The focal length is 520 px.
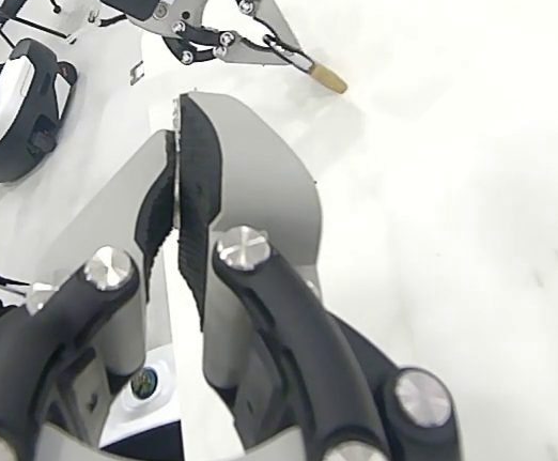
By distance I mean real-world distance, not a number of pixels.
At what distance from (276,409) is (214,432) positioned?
27.4 centimetres

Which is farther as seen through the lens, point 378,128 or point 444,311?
point 378,128

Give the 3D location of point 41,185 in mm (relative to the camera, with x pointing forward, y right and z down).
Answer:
(2412, -1165, -206)

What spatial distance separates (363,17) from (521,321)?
240 mm

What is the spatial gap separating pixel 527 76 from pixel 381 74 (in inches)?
3.59

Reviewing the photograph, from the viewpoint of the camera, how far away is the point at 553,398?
0.237m

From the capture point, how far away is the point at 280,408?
0.082 m

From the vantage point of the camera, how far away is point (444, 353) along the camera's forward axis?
0.885 feet

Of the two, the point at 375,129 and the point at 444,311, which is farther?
the point at 375,129

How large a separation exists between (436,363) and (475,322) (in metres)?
0.026

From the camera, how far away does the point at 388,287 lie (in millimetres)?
298

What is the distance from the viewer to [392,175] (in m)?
0.322

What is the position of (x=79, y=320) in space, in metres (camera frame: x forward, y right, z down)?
(0.076, -0.029, 0.014)

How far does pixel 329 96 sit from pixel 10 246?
7.711ft

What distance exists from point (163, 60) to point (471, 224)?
422 mm

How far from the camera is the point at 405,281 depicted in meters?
0.294

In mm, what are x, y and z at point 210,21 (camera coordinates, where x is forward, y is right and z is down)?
(537, -66, -229)

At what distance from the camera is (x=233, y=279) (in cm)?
8.3

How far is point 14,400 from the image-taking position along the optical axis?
0.067 metres

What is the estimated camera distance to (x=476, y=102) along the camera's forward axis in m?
0.306
